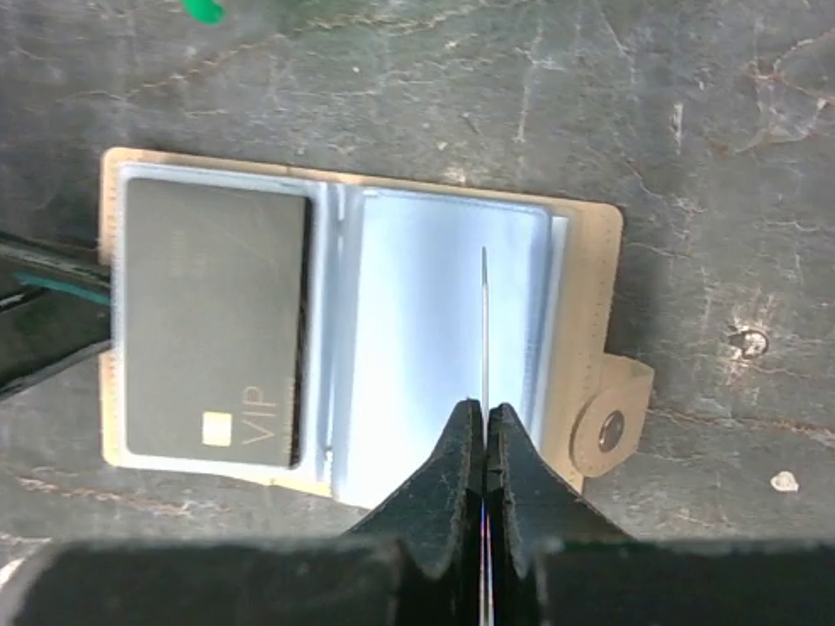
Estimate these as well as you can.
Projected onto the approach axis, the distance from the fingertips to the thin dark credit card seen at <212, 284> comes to 5.9 cm.
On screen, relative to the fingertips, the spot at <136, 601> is lower.
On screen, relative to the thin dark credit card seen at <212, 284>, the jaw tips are lower.
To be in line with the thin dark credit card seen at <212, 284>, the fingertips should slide 8.2 cm left.
